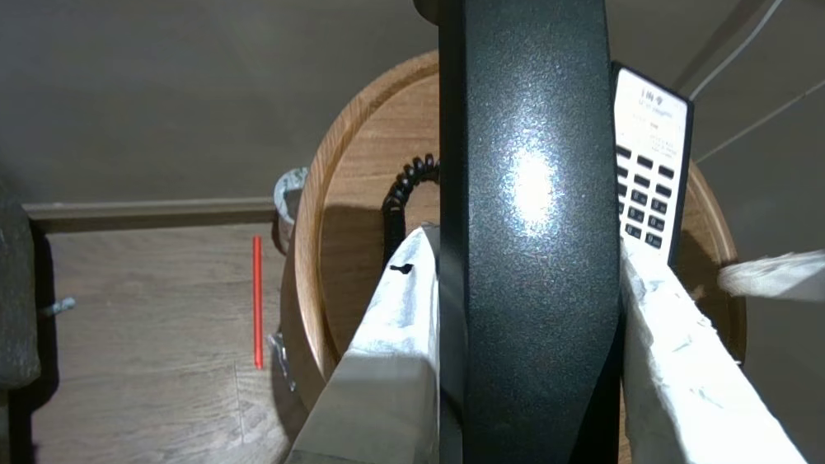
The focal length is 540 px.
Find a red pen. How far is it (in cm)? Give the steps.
Location: (257, 302)
Edges: (257, 236), (258, 368)
Size in pixels = √((258 - 257)² + (368 - 236)²) = 132 px
Real size ≈ 23.6 cm
Distance = focal length · real size / size in pixels = 540 · 23.6 / 132 = 96.5 cm
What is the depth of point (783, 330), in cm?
91.9
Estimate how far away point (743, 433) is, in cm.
6.7
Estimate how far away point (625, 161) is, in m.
0.424
